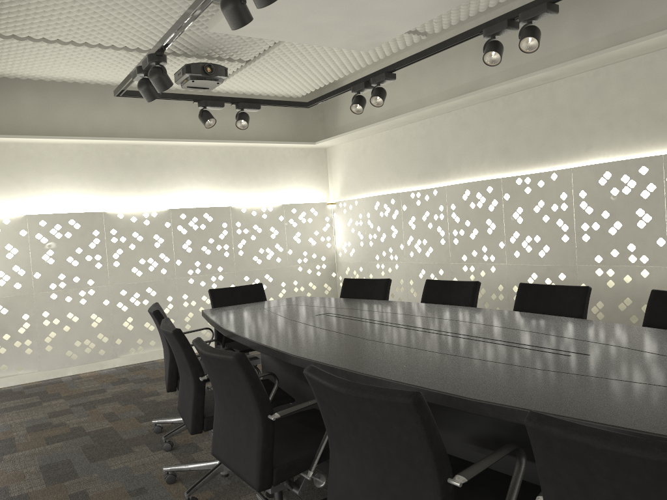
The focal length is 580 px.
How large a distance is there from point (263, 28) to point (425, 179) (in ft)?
8.40

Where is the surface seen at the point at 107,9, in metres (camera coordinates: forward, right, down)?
(3.38, -1.32, -1.41)

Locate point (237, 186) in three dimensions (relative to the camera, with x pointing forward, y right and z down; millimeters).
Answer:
(5900, -981, -649)

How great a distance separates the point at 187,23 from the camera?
2.56 metres

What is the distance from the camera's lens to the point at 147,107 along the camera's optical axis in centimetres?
542

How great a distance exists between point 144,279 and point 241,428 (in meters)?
3.63

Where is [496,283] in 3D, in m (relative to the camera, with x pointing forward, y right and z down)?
(4.47, 1.26, 0.26)

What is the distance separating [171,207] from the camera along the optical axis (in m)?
5.54

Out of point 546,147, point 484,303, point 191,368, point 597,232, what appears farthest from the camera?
point 484,303

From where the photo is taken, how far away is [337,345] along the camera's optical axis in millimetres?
2285

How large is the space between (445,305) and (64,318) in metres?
3.39

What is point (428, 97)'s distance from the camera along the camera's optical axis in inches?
198

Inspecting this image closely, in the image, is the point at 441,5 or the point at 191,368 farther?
the point at 441,5

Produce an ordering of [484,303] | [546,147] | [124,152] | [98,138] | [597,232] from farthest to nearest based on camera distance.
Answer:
[124,152]
[98,138]
[484,303]
[546,147]
[597,232]

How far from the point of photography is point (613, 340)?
6.67 ft

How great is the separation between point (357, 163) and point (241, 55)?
76.0 inches

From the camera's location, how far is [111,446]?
3.20 m

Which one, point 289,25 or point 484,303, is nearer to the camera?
point 289,25

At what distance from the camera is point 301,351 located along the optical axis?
2.22m

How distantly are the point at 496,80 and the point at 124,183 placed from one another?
335 cm

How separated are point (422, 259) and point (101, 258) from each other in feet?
9.27

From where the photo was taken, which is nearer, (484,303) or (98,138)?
(484,303)

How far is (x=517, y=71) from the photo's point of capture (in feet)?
13.8
